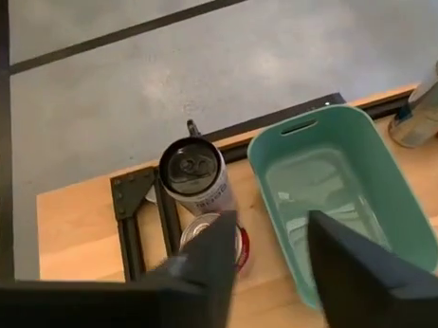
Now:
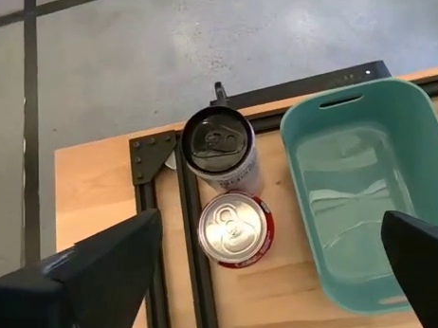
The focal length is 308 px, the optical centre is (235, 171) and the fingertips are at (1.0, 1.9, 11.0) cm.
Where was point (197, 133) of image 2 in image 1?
[173, 162]
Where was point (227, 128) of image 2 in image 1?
[198, 155]
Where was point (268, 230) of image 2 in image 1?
[244, 244]
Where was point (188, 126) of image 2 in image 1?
[164, 156]
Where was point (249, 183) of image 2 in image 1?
[224, 204]
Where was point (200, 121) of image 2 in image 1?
[175, 152]
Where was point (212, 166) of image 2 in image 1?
[188, 189]
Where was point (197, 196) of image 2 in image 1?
[178, 224]
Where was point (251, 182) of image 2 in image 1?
[225, 204]
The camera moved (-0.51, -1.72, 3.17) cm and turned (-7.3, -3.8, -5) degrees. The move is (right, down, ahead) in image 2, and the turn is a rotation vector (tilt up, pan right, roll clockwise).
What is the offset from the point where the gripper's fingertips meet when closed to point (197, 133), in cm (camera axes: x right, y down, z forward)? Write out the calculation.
In image 1: (173, 162)
Lens distortion: small
Without the rotation = (173, 162) rotated by (7.3, 3.8, 5) degrees = (196, 118)
Disparity in y = 118 − 133 = -15 px
Pixels from centre = 118 − 171 = -53 px
Depth = (focal length × move down − pixels from centre × move ahead) ÷ disparity = (308 × (-1.72) − (-53) × 3.17) ÷ (-15) = (-529.76 − (-168.01)) ÷ (-15) = -361.75 ÷ (-15) = 24.1 cm
Right of the camera = (x − centre x) × depth ÷ focal length = (197 − 235) × 24.1 ÷ 308 = -3.0 cm
Down from the camera = (y − centre y) × depth ÷ focal length = (133 − 171) × 24.1 ÷ 308 = -3.0 cm
From the fingertips = (right, down, depth) − fingertips = (-3.0, -3.0, 24.1) − (1.0, 1.9, 11.0) = (-4.0, -4.9, 13.1) cm
Between the fingers? no
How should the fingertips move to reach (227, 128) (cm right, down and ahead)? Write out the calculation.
In image 1: (198, 155)
Lens distortion: small
Without the rotation = (198, 155) rotated by (7.3, 3.8, 5) degrees = (221, 113)
Disparity in y = 113 − 128 = -15 px
Pixels from centre = 113 − 171 = -58 px
Depth = (focal length × move down − pixels from centre × move ahead) ÷ disparity = (308 × (-1.72) − (-58) × 3.17) ÷ (-15) = (-529.76 − (-183.86)) ÷ (-15) = -345.9 ÷ (-15) = 23.1 cm
Right of the camera = (x − centre x) × depth ÷ focal length = (227 − 235) × 23.1 ÷ 308 = -0.6 cm
Down from the camera = (y − centre y) × depth ÷ focal length = (128 − 171) × 23.1 ÷ 308 = -3.2 cm
From the fingertips = (right, down, depth) − fingertips = (-0.6, -3.2, 23.1) − (1.0, 1.9, 11.0) = (-1.6, -5.1, 12.1) cm
Between the fingers? no
